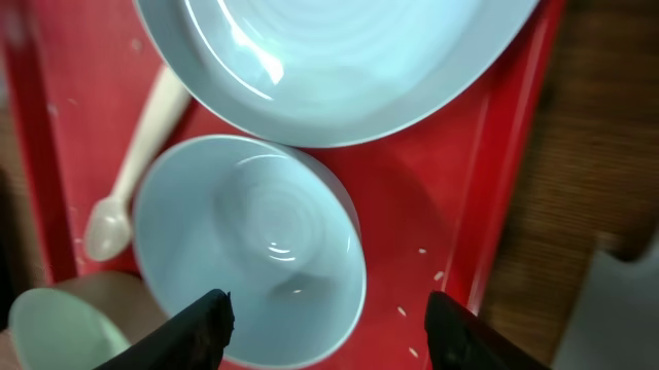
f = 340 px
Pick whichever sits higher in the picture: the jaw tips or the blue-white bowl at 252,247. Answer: The blue-white bowl at 252,247
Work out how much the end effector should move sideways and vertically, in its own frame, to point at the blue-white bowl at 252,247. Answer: 4 cm left, then 4 cm down
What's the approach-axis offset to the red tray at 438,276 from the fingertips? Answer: 7 cm
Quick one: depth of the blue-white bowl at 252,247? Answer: 20 cm
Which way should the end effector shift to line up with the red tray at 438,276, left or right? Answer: Right
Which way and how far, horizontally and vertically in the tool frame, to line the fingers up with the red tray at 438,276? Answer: 6 cm right, then 5 cm down
